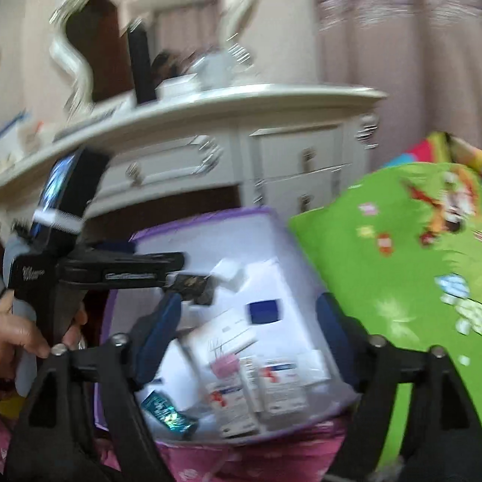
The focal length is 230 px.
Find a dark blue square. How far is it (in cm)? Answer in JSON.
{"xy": [264, 311], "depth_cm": 30.6}
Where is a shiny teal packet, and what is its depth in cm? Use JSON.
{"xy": [168, 410], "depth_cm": 18.1}
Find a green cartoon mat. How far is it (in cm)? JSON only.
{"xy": [413, 280], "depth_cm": 20.3}
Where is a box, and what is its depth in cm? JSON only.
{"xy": [208, 223], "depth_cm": 37.6}
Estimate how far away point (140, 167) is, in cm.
44.4
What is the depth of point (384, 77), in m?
0.474
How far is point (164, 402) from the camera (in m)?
0.187
